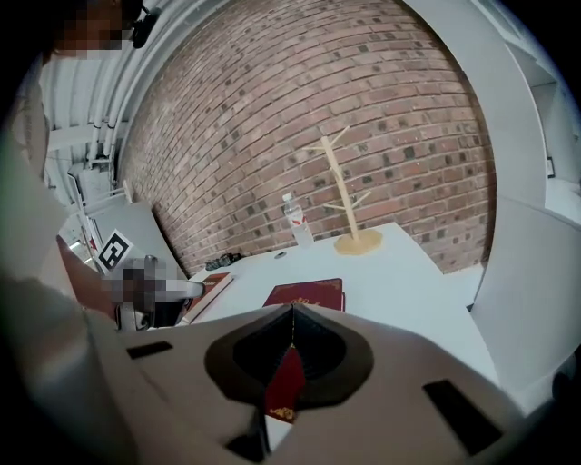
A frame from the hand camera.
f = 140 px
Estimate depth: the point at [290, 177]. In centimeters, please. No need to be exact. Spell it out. Fifty-three centimetres
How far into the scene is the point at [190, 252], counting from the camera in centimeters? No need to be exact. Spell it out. Ninety-nine centimetres
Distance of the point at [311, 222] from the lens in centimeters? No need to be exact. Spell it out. Fifty-nine centimetres
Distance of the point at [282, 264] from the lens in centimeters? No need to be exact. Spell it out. Fifty-one centimetres
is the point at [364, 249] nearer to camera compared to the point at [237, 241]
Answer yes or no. Yes
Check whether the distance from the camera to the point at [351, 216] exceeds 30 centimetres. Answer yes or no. Yes
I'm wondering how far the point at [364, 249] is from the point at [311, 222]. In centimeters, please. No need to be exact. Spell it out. Twenty-seven centimetres
